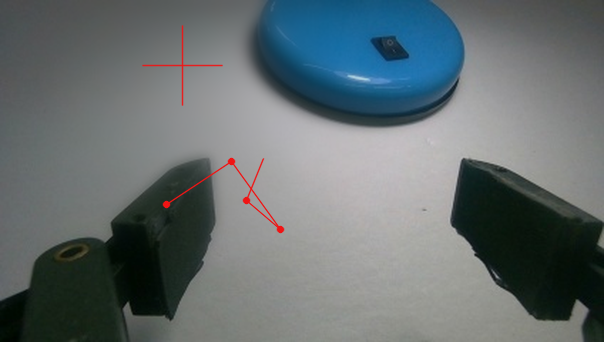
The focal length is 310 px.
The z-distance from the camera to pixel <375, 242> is 0.141 m.
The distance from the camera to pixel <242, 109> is 0.181 m.
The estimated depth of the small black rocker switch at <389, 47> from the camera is 0.184 m.
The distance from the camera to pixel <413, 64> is 0.181 m.
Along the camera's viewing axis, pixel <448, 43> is 0.197 m out.
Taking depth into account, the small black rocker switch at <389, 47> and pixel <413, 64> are 0.018 m apart.
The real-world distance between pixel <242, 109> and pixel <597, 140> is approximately 0.229 m.
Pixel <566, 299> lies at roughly 0.067 m from the camera.
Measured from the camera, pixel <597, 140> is 0.200 m away.
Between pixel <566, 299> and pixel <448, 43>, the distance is 0.174 m.
